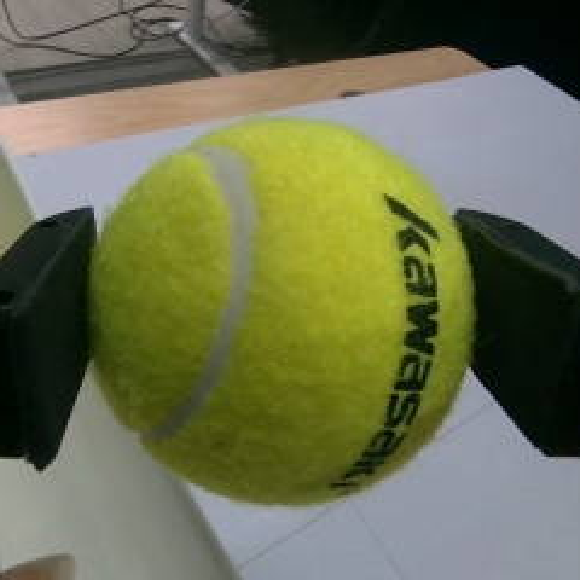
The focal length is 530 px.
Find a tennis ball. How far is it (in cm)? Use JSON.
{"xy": [283, 288], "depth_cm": 7.5}
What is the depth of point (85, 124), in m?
0.447
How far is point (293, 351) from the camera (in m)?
0.076
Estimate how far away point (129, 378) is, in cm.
8.8
